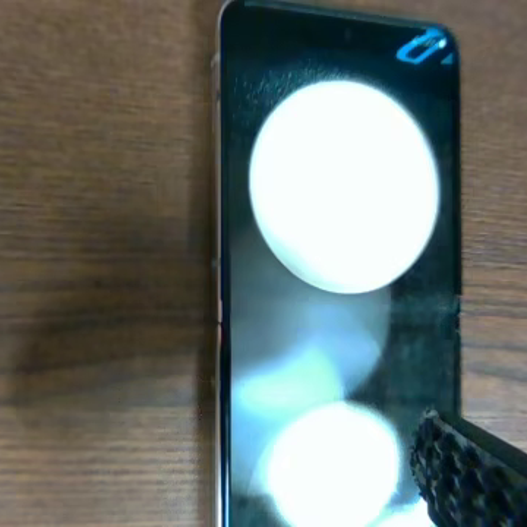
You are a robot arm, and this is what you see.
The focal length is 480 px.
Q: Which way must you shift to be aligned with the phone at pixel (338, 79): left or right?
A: right
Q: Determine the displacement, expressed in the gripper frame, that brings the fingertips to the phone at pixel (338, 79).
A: Right by 3.7 cm, up by 6.1 cm and forward by 6.5 cm
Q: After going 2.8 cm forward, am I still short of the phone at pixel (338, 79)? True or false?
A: True
